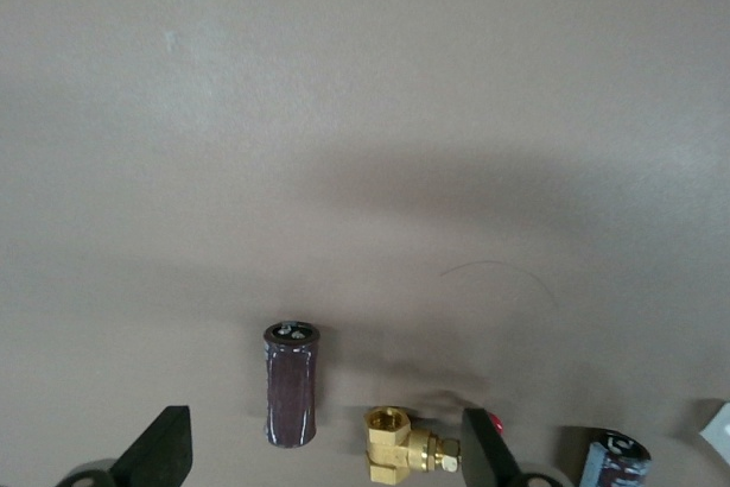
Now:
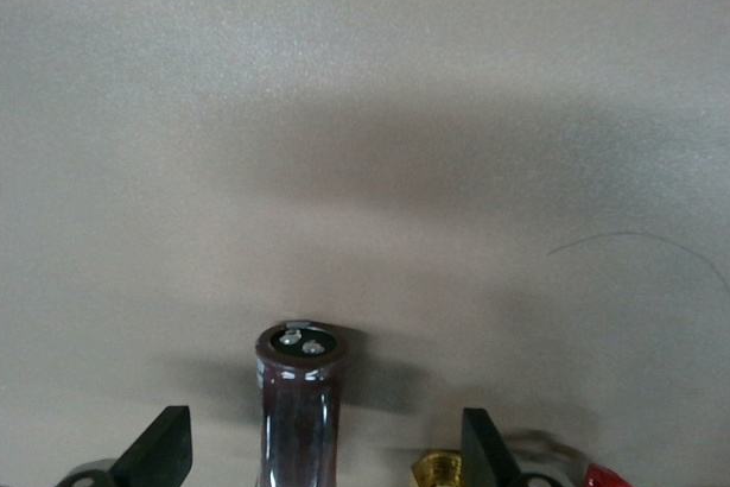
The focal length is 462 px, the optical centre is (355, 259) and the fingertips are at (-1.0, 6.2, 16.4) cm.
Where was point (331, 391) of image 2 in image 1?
[309, 360]
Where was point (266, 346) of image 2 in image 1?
[269, 335]
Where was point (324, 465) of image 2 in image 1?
[307, 409]
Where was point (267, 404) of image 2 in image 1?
[270, 369]
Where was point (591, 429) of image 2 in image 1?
[480, 388]
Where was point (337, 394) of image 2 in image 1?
[314, 363]
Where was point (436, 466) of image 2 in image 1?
[380, 414]
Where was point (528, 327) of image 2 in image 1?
[433, 322]
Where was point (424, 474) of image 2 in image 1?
[372, 420]
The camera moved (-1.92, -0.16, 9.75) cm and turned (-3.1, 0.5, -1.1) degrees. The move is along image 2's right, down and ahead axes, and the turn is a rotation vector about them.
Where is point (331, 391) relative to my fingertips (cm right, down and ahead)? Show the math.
In image 1: (309, 360)
Lens distortion: small
Without the rotation = (309, 360) rotated by (3.1, -0.5, 1.1) degrees = (304, 333)
Shift in y = 333 − 391 = -58 px
Pixels from centre = 333 − 259 = 74 px
Depth = (focal length × move down − pixels from centre × move ahead) / shift = (462 × (-0.16) − 74 × 9.75) / (-58) = (-73.92 − 721.5) / (-58) = -795.42 / (-58) = 13.7 cm
Right of the camera = (x − centre x) × depth / focal length = (331 − 355) × 13.7 / 462 = -0.7 cm
Down from the camera = (y − centre y) × depth / focal length = (391 − 259) × 13.7 / 462 = 3.9 cm
Offset = (right, down, depth) − fingertips = (-0.7, 3.9, 13.7) − (-1.0, 6.2, 16.4) = (0.3, -2.3, -2.7) cm
Between the fingers? no
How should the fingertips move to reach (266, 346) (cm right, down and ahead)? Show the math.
In image 1: (269, 335)
Lens distortion: small
Without the rotation = (269, 335) rotated by (3.1, -0.5, 1.1) degrees = (264, 308)
Shift in y = 308 − 346 = -38 px
Pixels from centre = 308 − 259 = 49 px
Depth = (focal length × move down − pixels from centre × move ahead) / shift = (462 × (-0.16) − 49 × 9.75) / (-38) = (-73.92 − 477.75) / (-38) = -551.67 / (-38) = 14.5 cm
Right of the camera = (x − centre x) × depth / focal length = (266 − 355) × 14.5 / 462 = -2.8 cm
Down from the camera = (y − centre y) × depth / focal length = (346 − 259) × 14.5 / 462 = 2.7 cm
Offset = (right, down, depth) − fingertips = (-2.8, 2.7, 14.5) − (-1.0, 6.2, 16.4) = (-1.8, -3.5, -1.9) cm
Between the fingers? no
